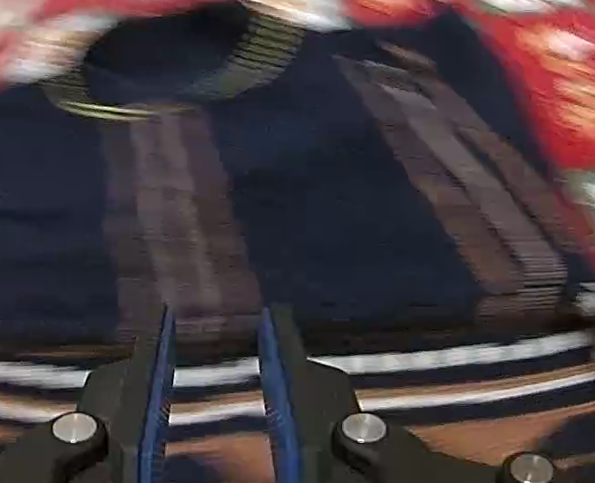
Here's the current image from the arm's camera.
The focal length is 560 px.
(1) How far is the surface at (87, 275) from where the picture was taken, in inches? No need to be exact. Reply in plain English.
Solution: From where the picture was taken, the surface at (87, 275) is about 10 in away.
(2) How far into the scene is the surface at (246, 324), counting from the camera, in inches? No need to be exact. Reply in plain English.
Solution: Measured from the camera, the surface at (246, 324) is 9 in away.
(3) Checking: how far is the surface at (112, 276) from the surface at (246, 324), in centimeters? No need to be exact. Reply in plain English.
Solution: Straight-line distance, the surface at (112, 276) to the surface at (246, 324): 7 cm.
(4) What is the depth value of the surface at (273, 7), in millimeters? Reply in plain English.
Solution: The camera sees the surface at (273, 7) at a depth of 391 mm.
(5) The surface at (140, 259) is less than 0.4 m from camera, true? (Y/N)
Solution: Y
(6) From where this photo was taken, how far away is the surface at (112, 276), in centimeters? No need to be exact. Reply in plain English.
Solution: From the viewpoint of this photo, the surface at (112, 276) is 25 cm away.
